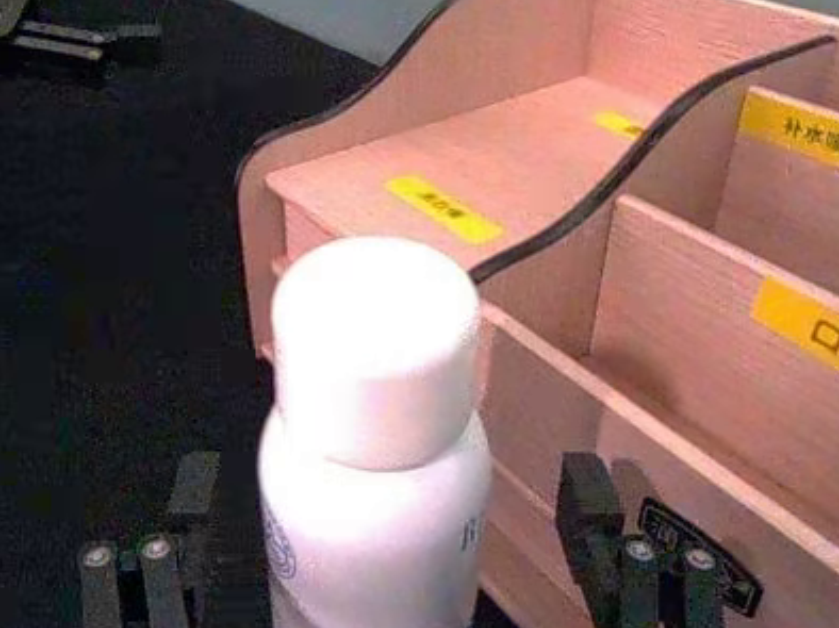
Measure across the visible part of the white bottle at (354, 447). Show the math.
Real span ≈ 4.1 cm
Endpoints: (259, 455), (484, 438)
Span in pixels = √((484 - 259)² + (455 - 438)²) = 226 px
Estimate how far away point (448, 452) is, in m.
0.144
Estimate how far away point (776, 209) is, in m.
0.271
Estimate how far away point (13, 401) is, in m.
0.329
